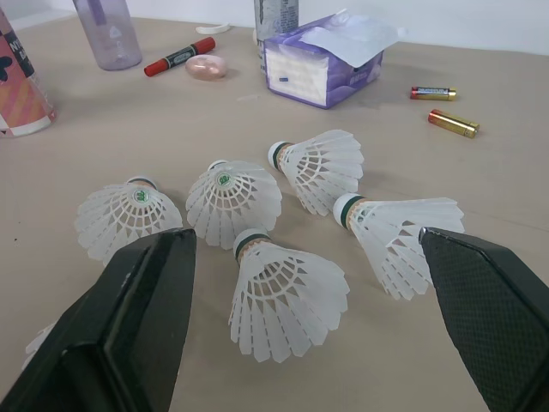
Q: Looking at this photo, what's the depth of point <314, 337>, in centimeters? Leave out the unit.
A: 16.2
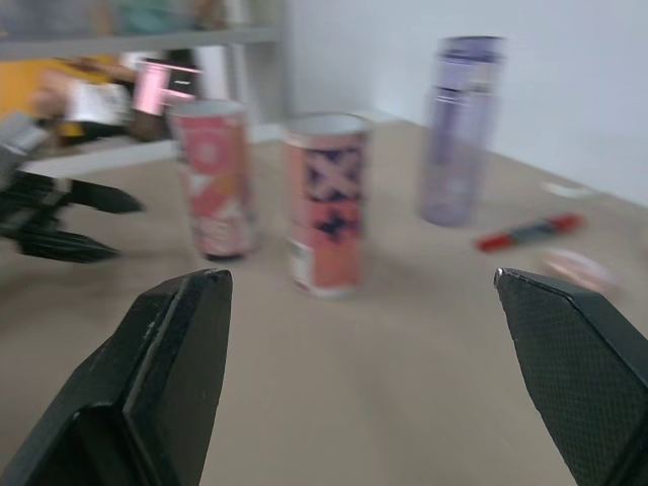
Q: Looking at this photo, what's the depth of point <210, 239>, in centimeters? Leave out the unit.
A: 39.0
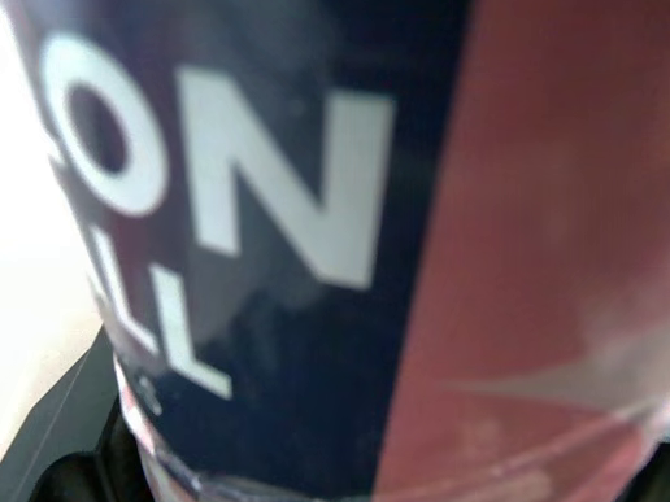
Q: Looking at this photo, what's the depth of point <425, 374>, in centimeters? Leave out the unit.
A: 4.7
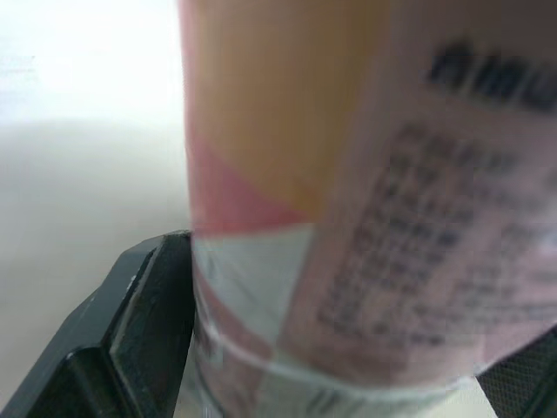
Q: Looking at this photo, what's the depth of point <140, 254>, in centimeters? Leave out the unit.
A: 6.9
